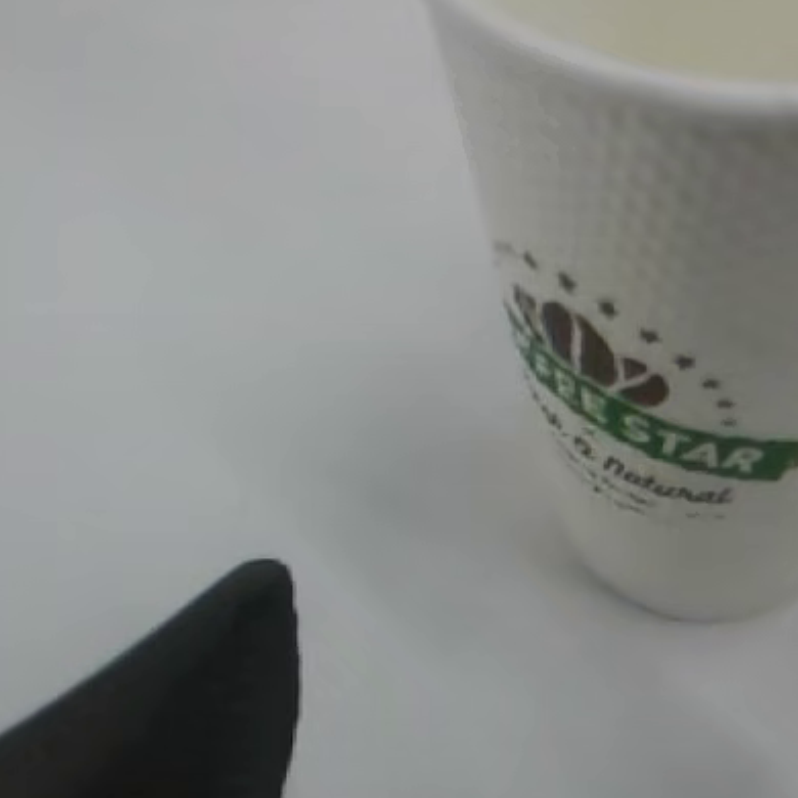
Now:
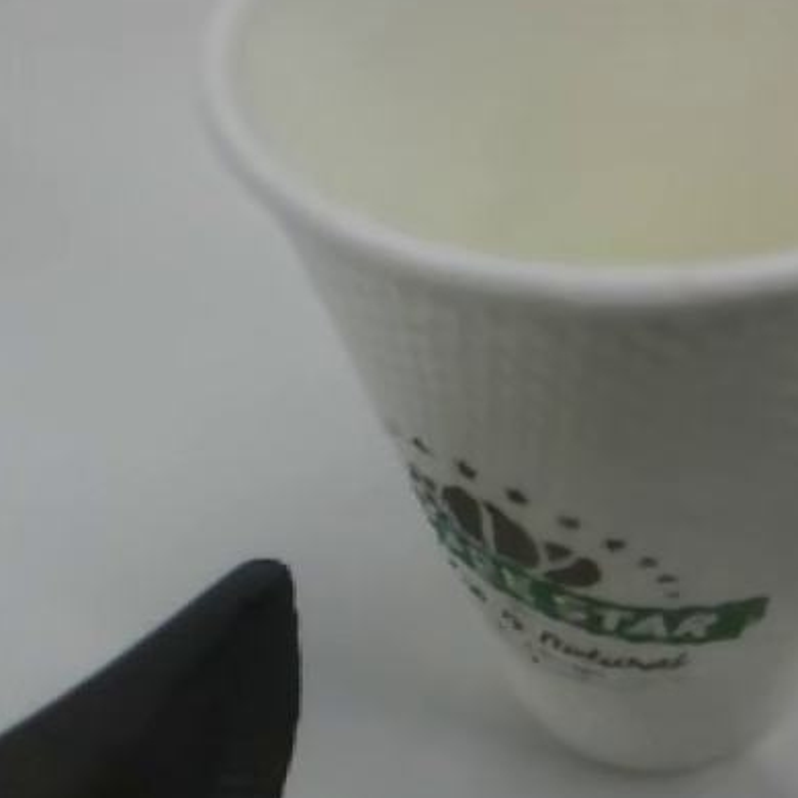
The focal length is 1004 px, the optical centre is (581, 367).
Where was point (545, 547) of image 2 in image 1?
[623, 362]
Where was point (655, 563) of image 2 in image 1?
[717, 386]
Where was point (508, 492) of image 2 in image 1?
[600, 304]
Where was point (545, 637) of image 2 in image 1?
[609, 463]
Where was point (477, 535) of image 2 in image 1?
[566, 353]
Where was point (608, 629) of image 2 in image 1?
[666, 453]
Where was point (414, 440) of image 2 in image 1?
[524, 255]
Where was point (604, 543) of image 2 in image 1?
[676, 359]
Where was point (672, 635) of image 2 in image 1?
[721, 466]
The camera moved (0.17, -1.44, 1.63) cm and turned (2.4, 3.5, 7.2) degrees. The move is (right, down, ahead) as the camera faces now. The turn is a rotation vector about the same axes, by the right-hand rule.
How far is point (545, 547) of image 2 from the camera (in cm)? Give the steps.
Same point in image 1: (623, 362)
Lens distortion: small
Corrected for the turn = (623, 362) rotated by (-2.4, -3.5, -7.2) degrees = (563, 403)
Shift in y = 403 − 547 = -144 px
Pixels from centre = 403 − 367 = 36 px
Depth = (focal length × move down − pixels from centre × move ahead) ÷ shift = (1004 × (-1.44) − 36 × 1.63) ÷ (-144) = (-1445.76 − 58.68) ÷ (-144) = -1504.44 ÷ (-144) = 10.4 cm
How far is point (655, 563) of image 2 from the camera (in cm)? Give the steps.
Same point in image 1: (717, 386)
Lens distortion: small
Corrected for the turn = (717, 386) rotated by (-2.4, -3.5, -7.2) degrees = (659, 414)
Shift in y = 414 − 563 = -149 px
Pixels from centre = 414 − 367 = 47 px
Depth = (focal length × move down − pixels from centre × move ahead) ÷ shift = (1004 × (-1.44) − 47 × 1.63) ÷ (-149) = (-1445.76 − 76.61) ÷ (-149) = -1522.37 ÷ (-149) = 10.2 cm
